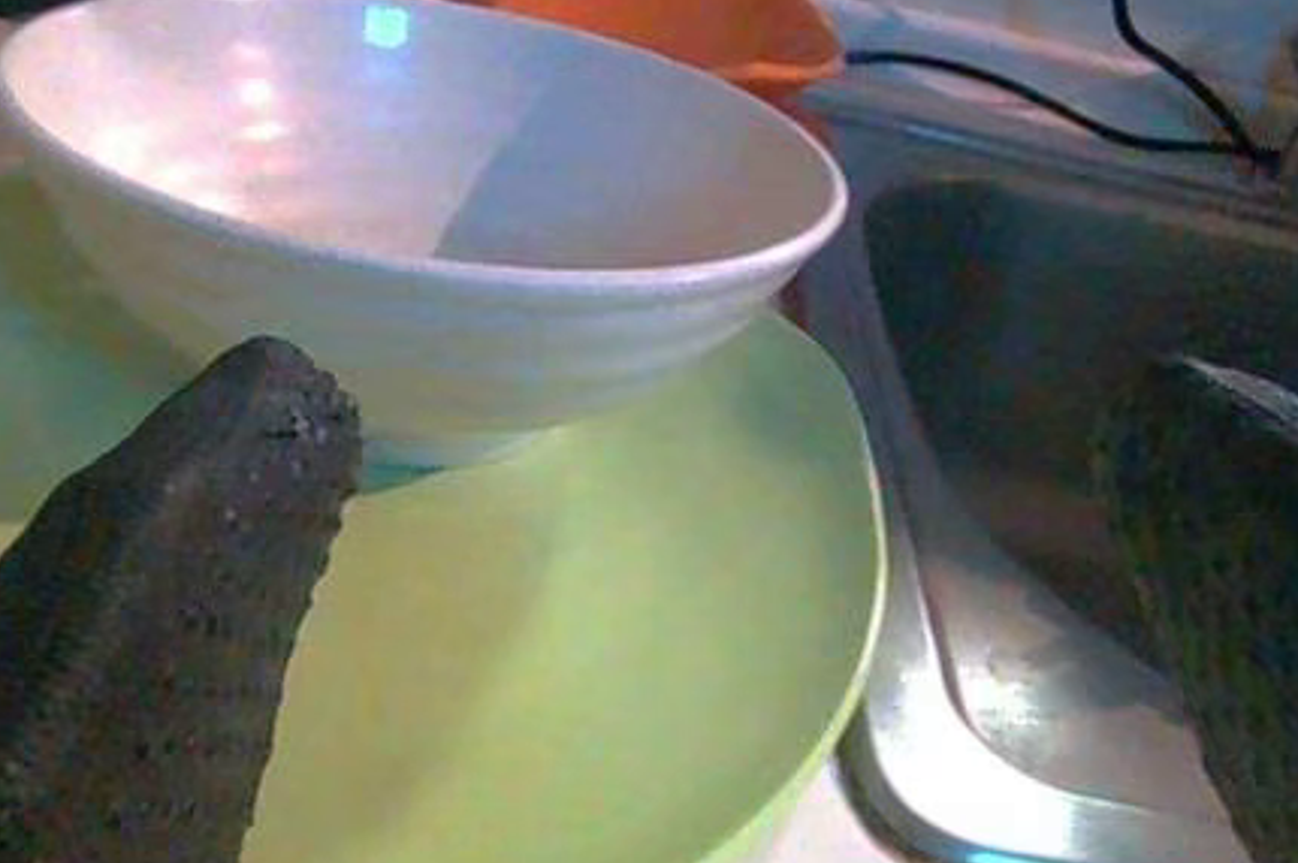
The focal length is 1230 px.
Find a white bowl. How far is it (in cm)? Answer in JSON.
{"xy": [505, 215], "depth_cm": 29.8}
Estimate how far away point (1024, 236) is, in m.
0.535
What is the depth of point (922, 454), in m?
0.308
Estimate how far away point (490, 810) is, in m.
0.177
